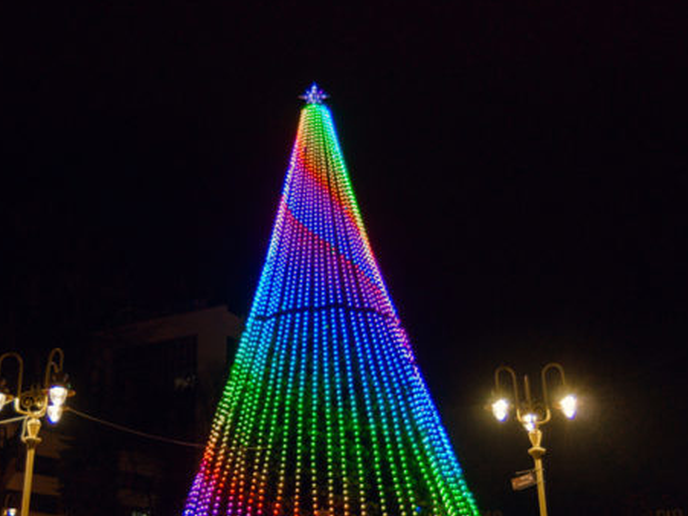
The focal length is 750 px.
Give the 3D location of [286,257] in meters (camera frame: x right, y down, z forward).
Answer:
(-1.38, -0.01, 17.43)

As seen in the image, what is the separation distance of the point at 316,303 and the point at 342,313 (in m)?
0.64

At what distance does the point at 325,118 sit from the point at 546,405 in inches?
335

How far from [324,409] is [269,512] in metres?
2.91

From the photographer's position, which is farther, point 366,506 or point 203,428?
point 203,428

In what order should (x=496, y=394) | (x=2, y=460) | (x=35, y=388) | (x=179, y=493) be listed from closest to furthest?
(x=35, y=388), (x=496, y=394), (x=2, y=460), (x=179, y=493)

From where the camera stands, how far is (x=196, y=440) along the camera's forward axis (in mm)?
45164

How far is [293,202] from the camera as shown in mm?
17820

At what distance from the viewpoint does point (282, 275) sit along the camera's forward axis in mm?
17303

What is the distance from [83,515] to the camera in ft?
126

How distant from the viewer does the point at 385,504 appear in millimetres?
16106

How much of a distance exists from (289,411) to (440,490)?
11.6 ft

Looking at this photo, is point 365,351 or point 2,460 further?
point 2,460

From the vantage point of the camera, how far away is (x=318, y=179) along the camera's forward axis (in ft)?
58.4

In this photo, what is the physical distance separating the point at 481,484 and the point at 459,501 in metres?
23.0

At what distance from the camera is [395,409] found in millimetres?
16094

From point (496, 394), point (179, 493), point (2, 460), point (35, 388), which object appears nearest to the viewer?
point (35, 388)

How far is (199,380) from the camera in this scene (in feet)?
180

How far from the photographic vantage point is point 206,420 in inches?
1781

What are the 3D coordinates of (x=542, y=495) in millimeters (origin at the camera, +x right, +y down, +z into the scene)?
(3546, 4305, 13917)

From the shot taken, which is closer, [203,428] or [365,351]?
[365,351]

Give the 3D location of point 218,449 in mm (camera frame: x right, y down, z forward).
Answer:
(-2895, 4433, 16897)

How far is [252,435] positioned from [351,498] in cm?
295
